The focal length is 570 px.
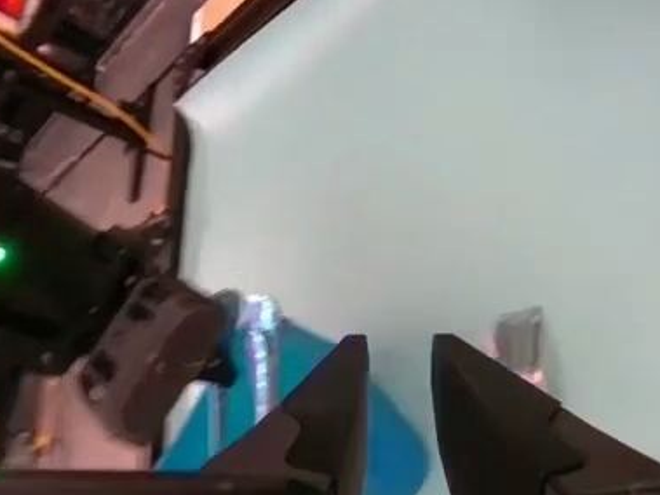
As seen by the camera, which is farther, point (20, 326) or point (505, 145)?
point (505, 145)

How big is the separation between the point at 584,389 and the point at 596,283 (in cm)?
5.0

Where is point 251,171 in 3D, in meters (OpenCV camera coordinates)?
(-0.070, -0.068, 0.511)

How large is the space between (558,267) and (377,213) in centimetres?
13.7

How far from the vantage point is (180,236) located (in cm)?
56.2

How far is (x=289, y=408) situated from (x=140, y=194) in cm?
300.8

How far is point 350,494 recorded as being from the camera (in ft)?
0.22

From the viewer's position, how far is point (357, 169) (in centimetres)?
40.7

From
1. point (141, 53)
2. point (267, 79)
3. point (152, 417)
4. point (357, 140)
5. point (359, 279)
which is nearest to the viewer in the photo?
point (152, 417)

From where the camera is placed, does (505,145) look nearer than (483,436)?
No

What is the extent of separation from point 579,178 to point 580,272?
0.05 m

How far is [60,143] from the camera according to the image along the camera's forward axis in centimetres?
412.1

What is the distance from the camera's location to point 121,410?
0.577 feet

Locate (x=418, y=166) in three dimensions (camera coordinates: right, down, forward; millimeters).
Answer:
(58, -52, 366)

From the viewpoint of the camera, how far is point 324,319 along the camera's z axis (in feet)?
1.26

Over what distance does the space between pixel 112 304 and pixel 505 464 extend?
0.19 metres

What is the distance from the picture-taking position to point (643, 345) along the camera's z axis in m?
0.24

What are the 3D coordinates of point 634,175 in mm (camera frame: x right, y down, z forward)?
(145, -34, 263)

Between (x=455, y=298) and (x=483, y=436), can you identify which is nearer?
(x=483, y=436)

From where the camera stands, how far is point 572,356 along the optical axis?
0.26m

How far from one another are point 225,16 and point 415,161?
0.38 meters

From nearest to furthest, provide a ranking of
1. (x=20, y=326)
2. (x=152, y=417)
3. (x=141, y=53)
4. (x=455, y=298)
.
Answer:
(x=152, y=417) → (x=20, y=326) → (x=455, y=298) → (x=141, y=53)

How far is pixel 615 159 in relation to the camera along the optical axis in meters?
0.27
